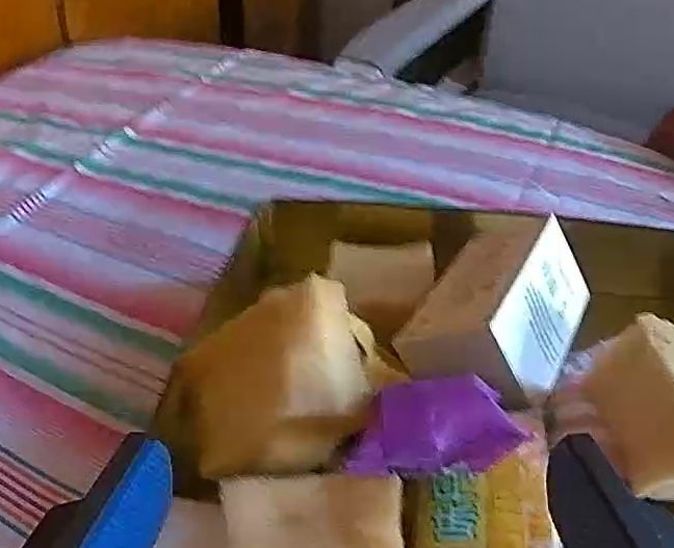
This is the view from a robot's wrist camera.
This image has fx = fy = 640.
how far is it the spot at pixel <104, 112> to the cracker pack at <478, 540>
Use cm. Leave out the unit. 49.8
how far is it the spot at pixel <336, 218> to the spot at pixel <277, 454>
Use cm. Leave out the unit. 17.1
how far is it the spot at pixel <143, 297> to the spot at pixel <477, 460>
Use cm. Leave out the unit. 23.6
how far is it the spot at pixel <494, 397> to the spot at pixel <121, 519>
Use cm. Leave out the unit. 13.8
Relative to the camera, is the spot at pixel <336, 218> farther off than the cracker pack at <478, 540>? Yep.
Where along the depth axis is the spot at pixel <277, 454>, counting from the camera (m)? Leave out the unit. 0.209
